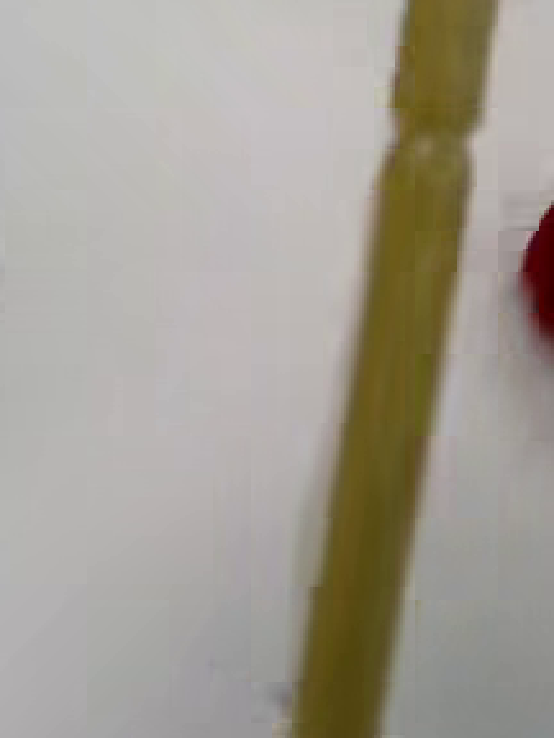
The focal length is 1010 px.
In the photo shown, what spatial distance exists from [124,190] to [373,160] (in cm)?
12.5

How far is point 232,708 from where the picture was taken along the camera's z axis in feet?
1.131

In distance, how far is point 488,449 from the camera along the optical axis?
16.76 inches

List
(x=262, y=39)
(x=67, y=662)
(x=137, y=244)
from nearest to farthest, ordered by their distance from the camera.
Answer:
(x=67, y=662) → (x=137, y=244) → (x=262, y=39)

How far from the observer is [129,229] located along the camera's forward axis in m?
0.413

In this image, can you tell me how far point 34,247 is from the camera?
39.5 cm

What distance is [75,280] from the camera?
395 mm

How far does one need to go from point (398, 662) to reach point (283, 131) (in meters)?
0.240

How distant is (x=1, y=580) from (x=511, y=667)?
188 millimetres

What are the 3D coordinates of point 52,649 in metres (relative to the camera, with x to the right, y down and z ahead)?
(-0.070, 0.088, 0.334)

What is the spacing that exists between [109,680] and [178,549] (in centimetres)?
4.8

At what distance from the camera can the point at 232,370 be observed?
0.401m

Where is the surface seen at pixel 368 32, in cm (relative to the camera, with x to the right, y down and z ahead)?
(4.8, -17.9, 51.8)

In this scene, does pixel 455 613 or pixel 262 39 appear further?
pixel 262 39

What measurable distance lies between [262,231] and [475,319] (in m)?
0.105

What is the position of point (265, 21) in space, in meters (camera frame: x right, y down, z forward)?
(-0.006, -0.175, 0.494)

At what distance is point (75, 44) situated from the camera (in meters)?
0.447

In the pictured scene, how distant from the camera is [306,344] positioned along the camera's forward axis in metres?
0.418

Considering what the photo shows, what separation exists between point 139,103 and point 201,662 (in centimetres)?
23.8

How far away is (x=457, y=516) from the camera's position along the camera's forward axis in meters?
0.405

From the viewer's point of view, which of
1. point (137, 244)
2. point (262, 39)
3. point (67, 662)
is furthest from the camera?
point (262, 39)

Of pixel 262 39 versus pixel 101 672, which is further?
pixel 262 39
